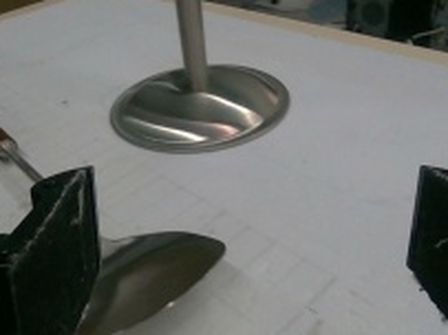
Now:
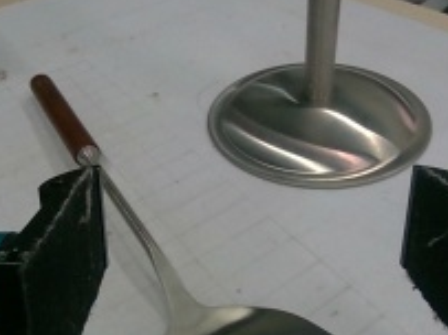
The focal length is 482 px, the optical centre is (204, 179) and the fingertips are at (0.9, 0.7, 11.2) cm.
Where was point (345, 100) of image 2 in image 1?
[219, 84]
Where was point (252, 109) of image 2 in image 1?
[145, 102]
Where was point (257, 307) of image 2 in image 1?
[150, 233]
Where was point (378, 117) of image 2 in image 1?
[246, 95]
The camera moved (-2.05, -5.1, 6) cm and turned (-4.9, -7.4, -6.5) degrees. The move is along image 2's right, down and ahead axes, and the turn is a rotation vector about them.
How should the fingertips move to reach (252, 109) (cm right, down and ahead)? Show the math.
Match in image 1: (145, 102)
Lens distortion: small
With the camera's turn undone = (145, 102) rotated by (4.9, 7.4, 6.5) degrees = (218, 57)
Disparity in y = 57 - 109 = -52 px
Pixels from centre = 57 - 179 = -122 px
Depth = (focal length * move down - pixels from centre * move ahead) / disparity = (482 * (-5.1) - (-122) * 6) / (-52) = (-2458.2 - (-732)) / (-52) = -1726.2 / (-52) = 33.2 cm
Right of the camera = (x - centre x) * depth / focal length = (252 - 204) * 33.2 / 482 = 3.3 cm
Down from the camera = (y - centre y) * depth / focal length = (109 - 179) * 33.2 / 482 = -4.8 cm
Offset = (right, down, depth) - fingertips = (3.3, -4.8, 33.2) - (0.9, 0.7, 11.2) = (2.4, -5.5, 22.0) cm
Would the fingertips close on that exact spot? no
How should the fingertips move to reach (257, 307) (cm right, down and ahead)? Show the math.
Match in image 1: (150, 233)
Lens distortion: small
With the camera's turn undone = (150, 233) rotated by (4.9, 7.4, 6.5) degrees = (209, 189)
Disparity in y = 189 - 307 = -118 px
Pixels from centre = 189 - 179 = 10 px
Depth = (focal length * move down - pixels from centre * move ahead) / disparity = (482 * (-5.1) - 10 * 6) / (-118) = (-2458.2 - 60) / (-118) = -2518.2 / (-118) = 21.3 cm
Right of the camera = (x - centre x) * depth / focal length = (257 - 204) * 21.3 / 482 = 2.3 cm
Down from the camera = (y - centre y) * depth / focal length = (307 - 179) * 21.3 / 482 = 5.7 cm
Offset = (right, down, depth) - fingertips = (2.3, 5.7, 21.3) - (0.9, 0.7, 11.2) = (1.4, 5.0, 10.1) cm
Would the fingertips close on that exact spot? no
